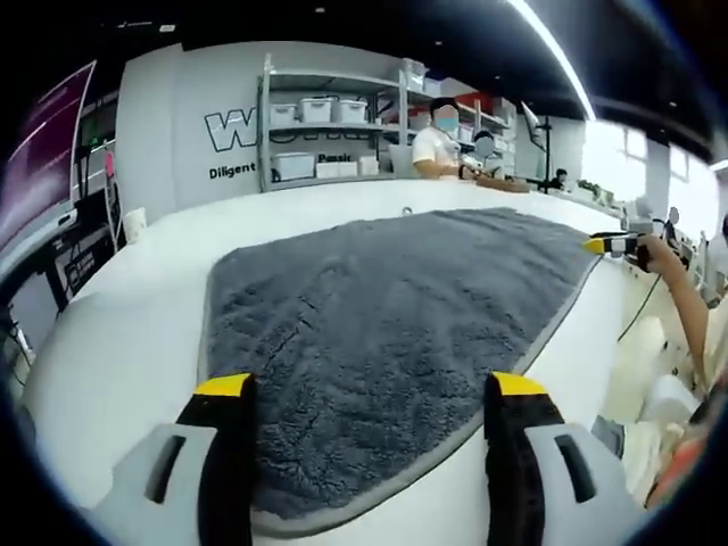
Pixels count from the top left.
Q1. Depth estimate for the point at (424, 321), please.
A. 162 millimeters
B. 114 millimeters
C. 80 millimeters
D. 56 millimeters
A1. A. 162 millimeters

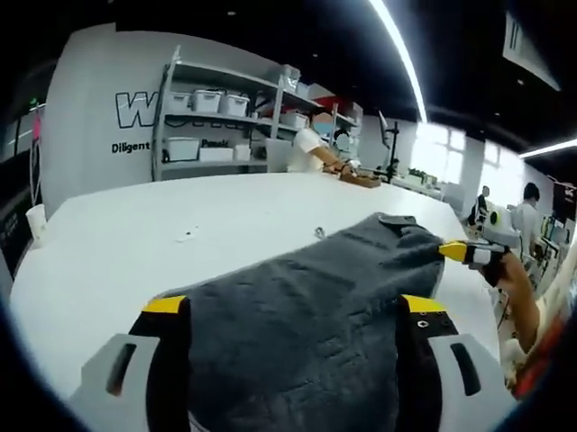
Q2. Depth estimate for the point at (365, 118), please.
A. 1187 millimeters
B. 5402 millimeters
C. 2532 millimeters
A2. B. 5402 millimeters

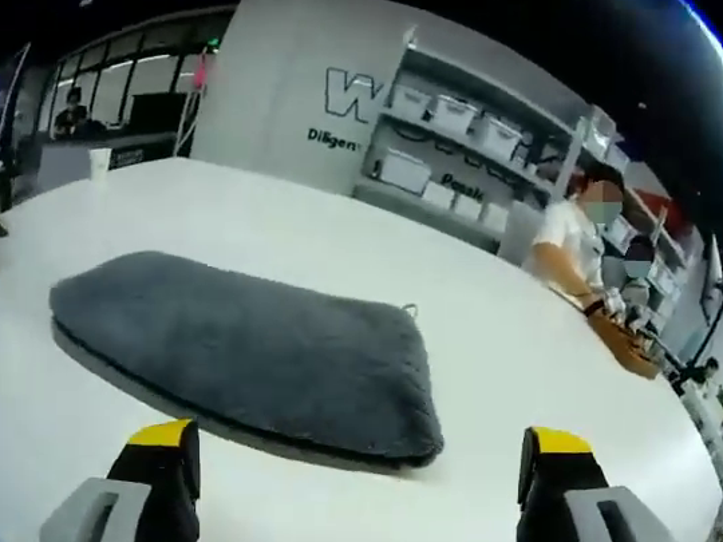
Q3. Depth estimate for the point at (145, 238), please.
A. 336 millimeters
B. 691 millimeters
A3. A. 336 millimeters

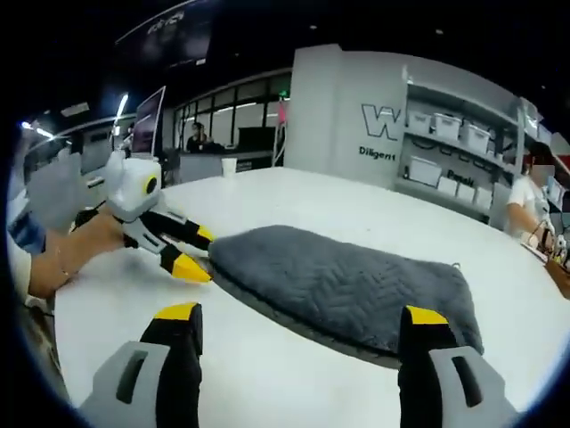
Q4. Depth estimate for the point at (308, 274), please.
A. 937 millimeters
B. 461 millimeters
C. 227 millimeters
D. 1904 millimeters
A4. C. 227 millimeters

